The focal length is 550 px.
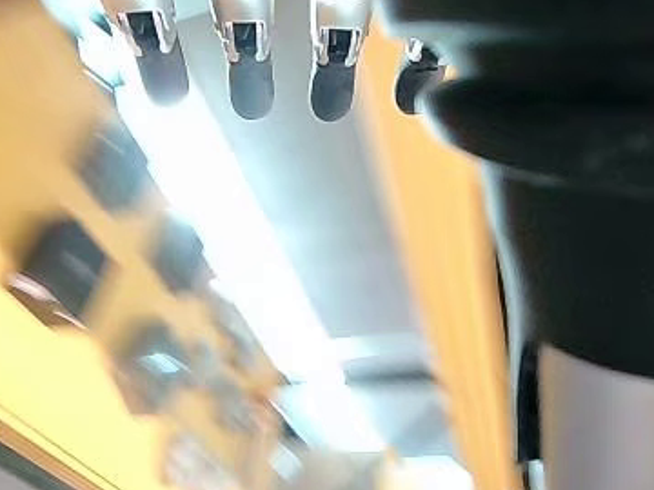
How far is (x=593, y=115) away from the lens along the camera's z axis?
5.2cm

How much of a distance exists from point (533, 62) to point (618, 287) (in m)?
0.025

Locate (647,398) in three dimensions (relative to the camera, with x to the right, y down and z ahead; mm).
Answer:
(33, 16, 59)

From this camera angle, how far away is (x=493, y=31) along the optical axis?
5.8 cm

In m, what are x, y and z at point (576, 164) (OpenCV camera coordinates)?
(0.025, -0.008, 0.054)

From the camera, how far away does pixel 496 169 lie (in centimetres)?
6.4

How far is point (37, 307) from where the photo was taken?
56.6cm

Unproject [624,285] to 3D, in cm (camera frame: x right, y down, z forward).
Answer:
(3.0, 0.4, 5.7)

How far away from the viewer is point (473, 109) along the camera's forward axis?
0.207 feet

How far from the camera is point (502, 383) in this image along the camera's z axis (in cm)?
44.9

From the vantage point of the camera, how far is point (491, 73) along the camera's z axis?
0.202 ft

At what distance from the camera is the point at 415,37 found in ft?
0.234

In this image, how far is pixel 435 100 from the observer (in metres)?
0.070
